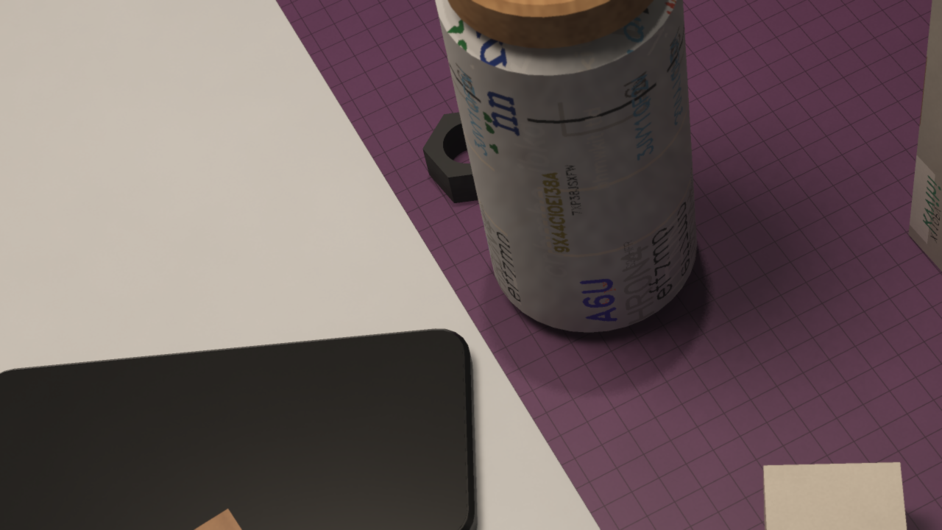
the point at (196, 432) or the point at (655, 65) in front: The point at (655, 65)
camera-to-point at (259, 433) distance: 53.1 cm
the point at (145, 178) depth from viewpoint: 60.4 cm
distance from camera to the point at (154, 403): 54.2 cm
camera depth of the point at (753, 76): 59.3 cm
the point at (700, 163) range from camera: 57.5 cm
